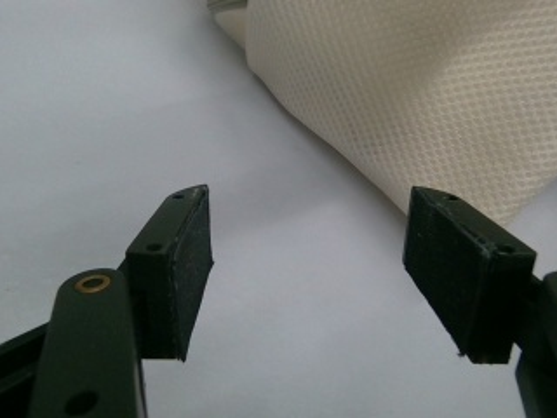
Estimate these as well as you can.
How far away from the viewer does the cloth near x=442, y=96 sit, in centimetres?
Roughly 19.5 cm from the viewpoint.
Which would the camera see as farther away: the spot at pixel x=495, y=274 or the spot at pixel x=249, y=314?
The spot at pixel x=249, y=314.
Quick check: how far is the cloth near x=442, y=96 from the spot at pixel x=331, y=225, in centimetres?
Around 9.1 cm, point to point.
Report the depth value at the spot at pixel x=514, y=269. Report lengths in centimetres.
Somewhere near 7.4 cm.
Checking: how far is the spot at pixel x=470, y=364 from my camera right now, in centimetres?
Roughly 21.2 cm.
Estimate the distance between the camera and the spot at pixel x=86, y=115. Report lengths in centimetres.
Close to 20.8 cm.
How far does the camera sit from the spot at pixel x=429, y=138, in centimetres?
The spot at pixel x=429, y=138 sits about 20.2 cm away.
